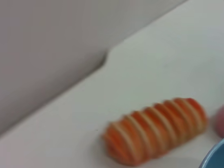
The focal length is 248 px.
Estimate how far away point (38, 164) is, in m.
0.300
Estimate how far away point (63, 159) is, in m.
0.308
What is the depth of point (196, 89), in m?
0.414
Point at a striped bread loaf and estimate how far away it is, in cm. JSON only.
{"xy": [155, 130], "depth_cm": 30.0}
